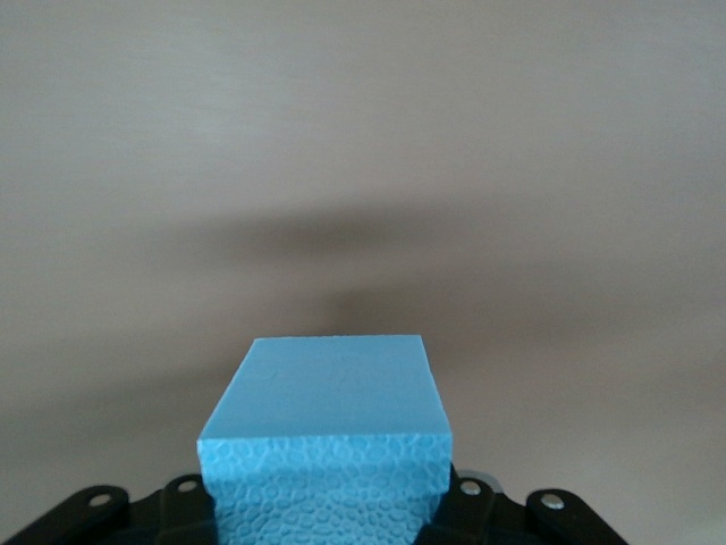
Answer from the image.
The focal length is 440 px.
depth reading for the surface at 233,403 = 11.3 centimetres
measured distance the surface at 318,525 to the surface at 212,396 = 20.8 centimetres
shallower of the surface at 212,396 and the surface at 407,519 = the surface at 407,519
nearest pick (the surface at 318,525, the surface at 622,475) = the surface at 318,525
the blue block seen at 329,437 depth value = 10.1 centimetres
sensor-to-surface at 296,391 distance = 12.0 centimetres
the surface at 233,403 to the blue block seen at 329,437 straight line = 2.9 centimetres
